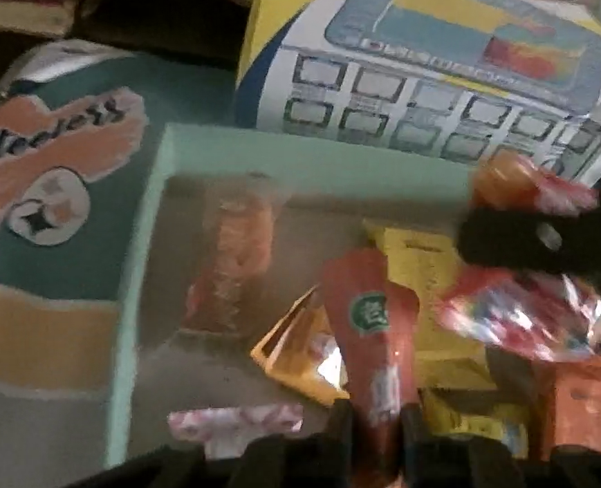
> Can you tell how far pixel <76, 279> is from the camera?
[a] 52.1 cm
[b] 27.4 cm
[b] 27.4 cm
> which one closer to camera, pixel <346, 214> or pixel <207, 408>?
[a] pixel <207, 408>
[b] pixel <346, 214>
[a] pixel <207, 408>
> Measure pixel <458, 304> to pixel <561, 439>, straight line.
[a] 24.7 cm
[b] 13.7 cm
[b] 13.7 cm
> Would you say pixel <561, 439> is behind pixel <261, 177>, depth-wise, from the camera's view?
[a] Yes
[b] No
[b] No
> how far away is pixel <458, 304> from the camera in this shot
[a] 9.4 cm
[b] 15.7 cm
[b] 15.7 cm
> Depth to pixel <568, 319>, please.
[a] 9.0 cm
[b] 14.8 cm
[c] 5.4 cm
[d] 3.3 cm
[b] 14.8 cm
